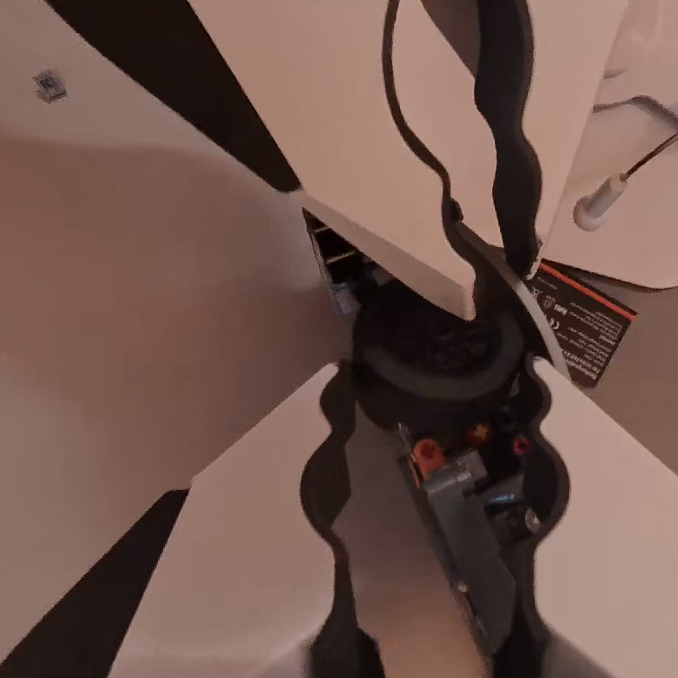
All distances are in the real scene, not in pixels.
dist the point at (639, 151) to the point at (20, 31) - 27 centimetres
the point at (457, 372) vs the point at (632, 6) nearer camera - the point at (457, 372)
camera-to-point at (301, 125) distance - 10 centimetres
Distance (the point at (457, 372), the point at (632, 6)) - 23 centimetres
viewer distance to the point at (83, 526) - 26 centimetres
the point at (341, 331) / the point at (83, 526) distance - 14 centimetres
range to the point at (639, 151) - 27 centimetres
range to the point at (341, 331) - 27 centimetres
